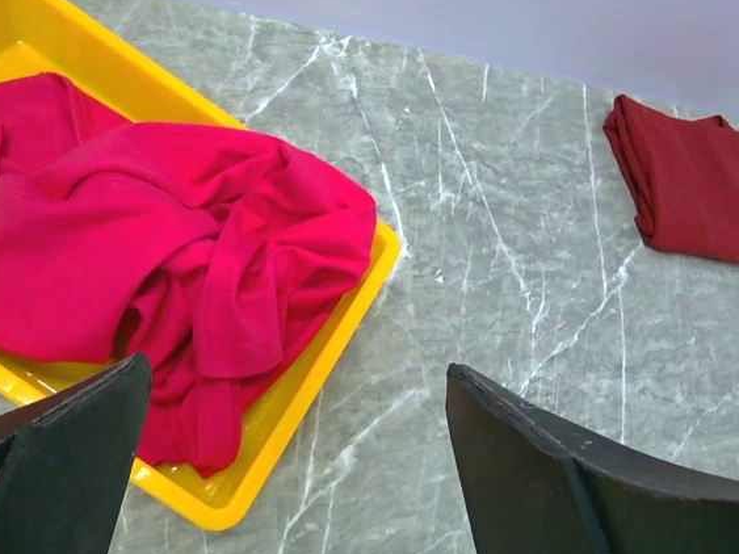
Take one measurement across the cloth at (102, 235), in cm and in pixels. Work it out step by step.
Actual size: about 18.6 cm
Edges: (21, 355), (179, 124)
Apparent size = sqrt((179 - 21)^2 + (355 - 124)^2) = 280 px
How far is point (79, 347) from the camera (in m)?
0.305
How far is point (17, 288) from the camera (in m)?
0.304
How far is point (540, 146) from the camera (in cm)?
58.5
